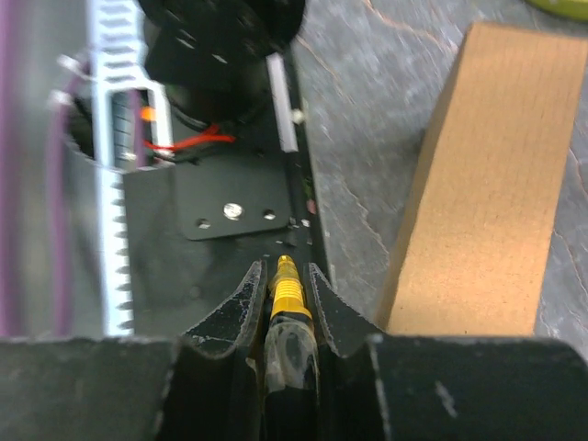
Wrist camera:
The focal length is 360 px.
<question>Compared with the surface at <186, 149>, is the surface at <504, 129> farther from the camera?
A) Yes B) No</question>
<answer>B)</answer>
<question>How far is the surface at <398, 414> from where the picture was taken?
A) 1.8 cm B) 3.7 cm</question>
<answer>B)</answer>
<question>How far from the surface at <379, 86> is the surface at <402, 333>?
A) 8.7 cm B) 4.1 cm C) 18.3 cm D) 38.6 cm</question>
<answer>C)</answer>
